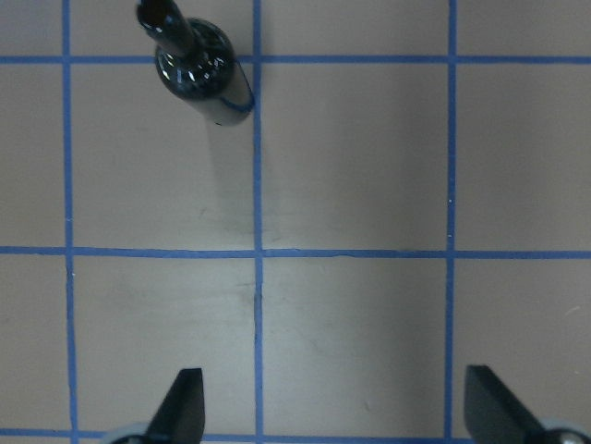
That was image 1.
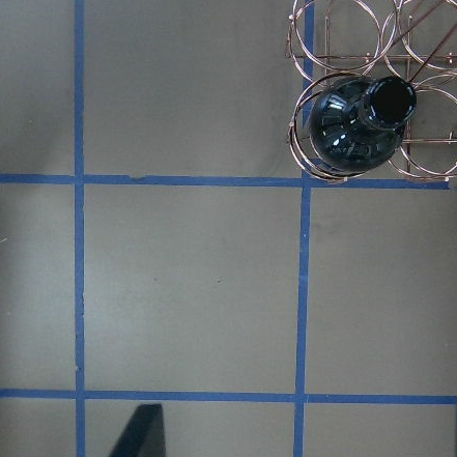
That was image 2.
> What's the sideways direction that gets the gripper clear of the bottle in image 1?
right
